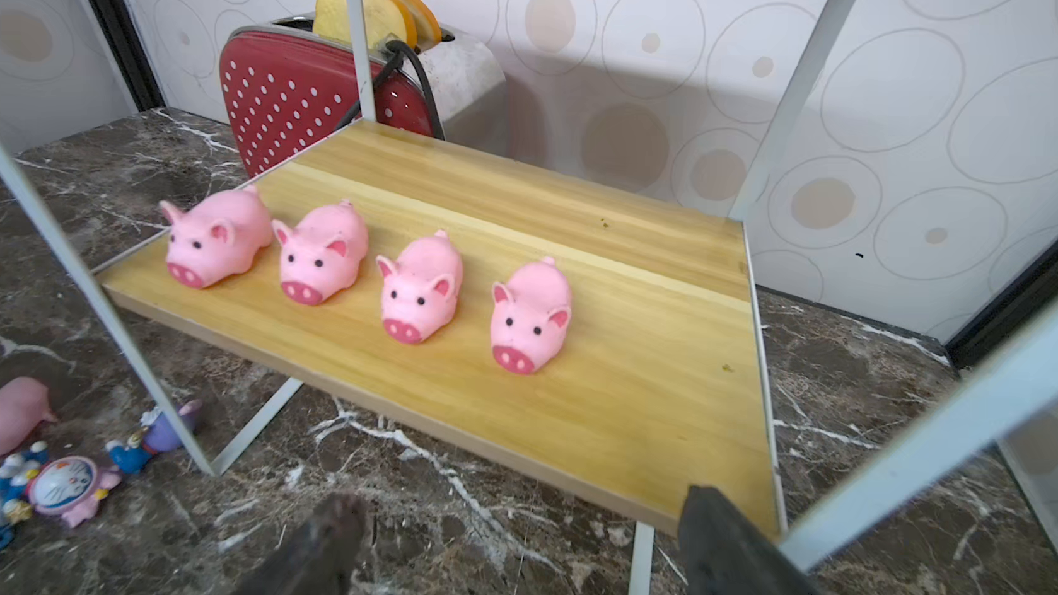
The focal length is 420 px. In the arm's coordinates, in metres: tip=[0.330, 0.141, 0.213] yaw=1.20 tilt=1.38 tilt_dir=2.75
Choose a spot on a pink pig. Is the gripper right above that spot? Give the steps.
Pink pig: at (422, 278)
Going straight down, the gripper lands: below the image
Gap right in the image ~ -0.041 m
Gap up in the image ~ 0.088 m
Image right, in the arm's axes = (cos(yaw), sin(yaw)) = (cos(1.20), sin(1.20)) = (0.362, 0.932)
Image up, in the arm's axes = (-sin(yaw), cos(yaw)) = (-0.932, 0.362)
Move = gap right * image right + gap up * image up = -0.041 * (0.362, 0.932) + 0.088 * (-0.932, 0.362) = (-0.097, -0.006) m
Target = tip + move = (0.330, 0.141) + (-0.097, -0.006) = (0.233, 0.135) m
Length of the move = sqrt((-0.097)**2 + (-0.006)**2) = 0.097 m
Lined up (within 0.02 m)? 0.097 >= 0.02, so no
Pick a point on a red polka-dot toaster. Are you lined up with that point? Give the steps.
Red polka-dot toaster: at (287, 79)
Going straight down, the gripper lands: below the image
Gap right in the image ~ -0.204 m
Gap up in the image ~ 0.334 m
Image right, in the arm's axes = (cos(yaw), sin(yaw)) = (cos(1.20), sin(1.20)) = (0.362, 0.932)
Image up, in the arm's axes = (-sin(yaw), cos(yaw)) = (-0.932, 0.362)
Move = gap right * image right + gap up * image up = -0.204 * (0.362, 0.932) + 0.334 * (-0.932, 0.362) = (-0.385, -0.069) m
Target = tip + move = (0.330, 0.141) + (-0.385, -0.069) = (-0.055, 0.072) m
Length of the move = sqrt((-0.385)**2 + (-0.069)**2) = 0.391 m
Lined up (within 0.02 m)? 0.391 >= 0.02, so no
